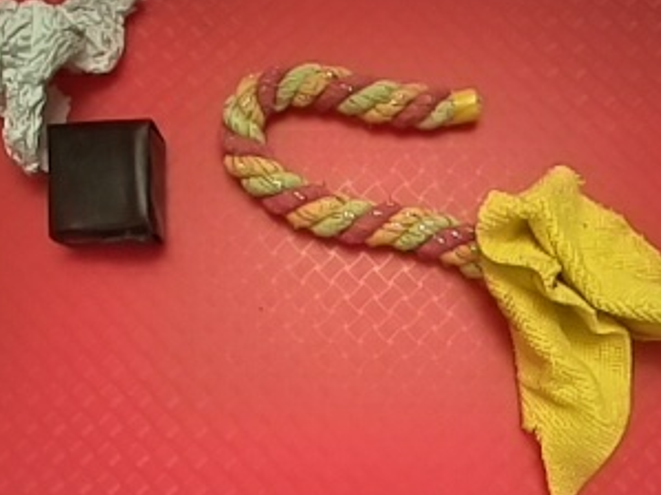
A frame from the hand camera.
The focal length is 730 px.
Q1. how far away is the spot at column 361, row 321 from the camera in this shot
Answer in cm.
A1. Approximately 31.6 centimeters.

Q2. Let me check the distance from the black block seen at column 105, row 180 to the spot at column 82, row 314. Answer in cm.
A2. Approximately 6.0 centimeters.

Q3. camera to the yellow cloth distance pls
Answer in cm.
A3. Approximately 28.3 centimeters.

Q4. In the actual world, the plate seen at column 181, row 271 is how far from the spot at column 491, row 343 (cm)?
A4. I can't tell, because I don't see any plate.

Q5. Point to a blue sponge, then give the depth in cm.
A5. I can't spot any blue sponge.

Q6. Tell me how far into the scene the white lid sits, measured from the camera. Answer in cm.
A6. I don't see any white lid in this image.

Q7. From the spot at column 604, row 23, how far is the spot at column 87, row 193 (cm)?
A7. Approximately 24.2 centimeters.

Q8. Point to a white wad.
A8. column 40, row 45

